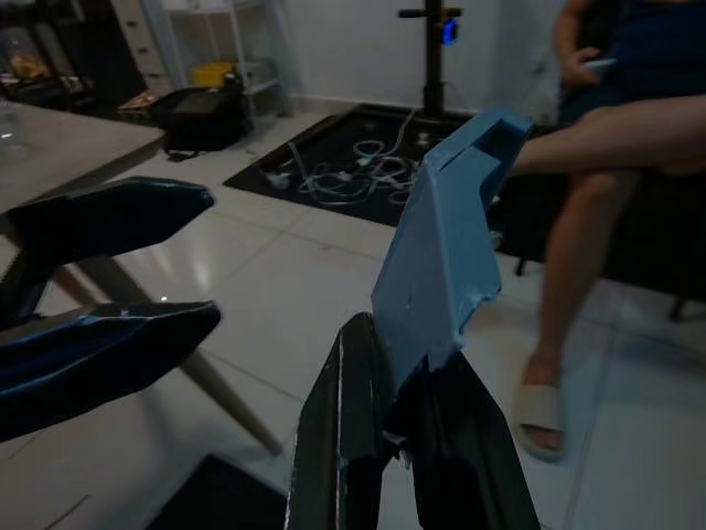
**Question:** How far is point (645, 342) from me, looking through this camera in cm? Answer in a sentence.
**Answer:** Looking through the camera, point (645, 342) is about 104.3 centimeters away.

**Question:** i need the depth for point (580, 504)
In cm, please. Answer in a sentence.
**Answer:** Point (580, 504) sits 79.2 centimeters from the camera.

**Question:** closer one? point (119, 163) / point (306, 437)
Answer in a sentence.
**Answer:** Comparing how far point (119, 163) and point (306, 437) are from the camera, the nearer is point (306, 437).

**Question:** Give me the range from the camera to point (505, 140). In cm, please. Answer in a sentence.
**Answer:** From the viewpoint of this photo, point (505, 140) is 10.1 centimeters away.

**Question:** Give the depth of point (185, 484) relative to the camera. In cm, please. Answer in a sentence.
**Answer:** Along the camera's viewing axis, point (185, 484) is 91.1 centimeters out.

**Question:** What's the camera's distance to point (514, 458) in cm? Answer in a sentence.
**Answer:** The camera is separated from point (514, 458) by 6.7 centimeters.

